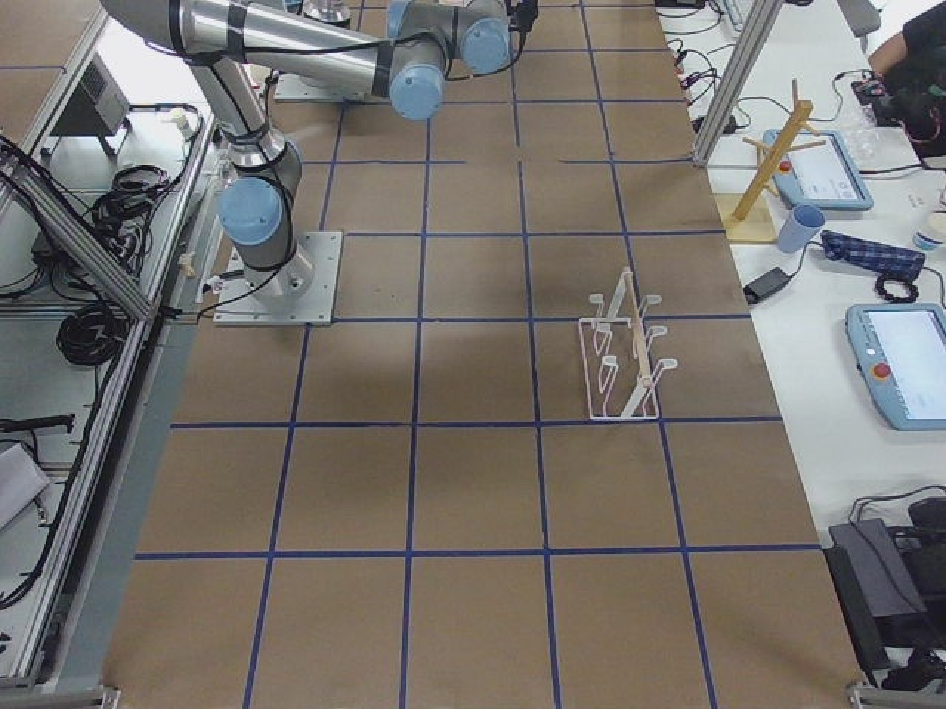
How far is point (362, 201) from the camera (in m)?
1.35
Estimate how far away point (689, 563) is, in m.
0.93
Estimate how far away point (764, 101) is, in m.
1.65
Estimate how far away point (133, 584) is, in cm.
92.0
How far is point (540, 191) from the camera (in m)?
1.36
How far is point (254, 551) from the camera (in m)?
0.95
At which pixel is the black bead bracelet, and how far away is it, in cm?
(887, 287), 130.5 cm
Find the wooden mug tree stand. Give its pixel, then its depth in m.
(750, 220), 1.394 m
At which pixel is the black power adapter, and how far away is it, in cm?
(778, 278), 129.8 cm
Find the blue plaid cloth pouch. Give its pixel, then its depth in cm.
(861, 254), 130.8 cm
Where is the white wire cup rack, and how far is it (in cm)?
(621, 374), 111.0 cm
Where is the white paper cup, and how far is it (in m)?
(927, 242), 1.333 m
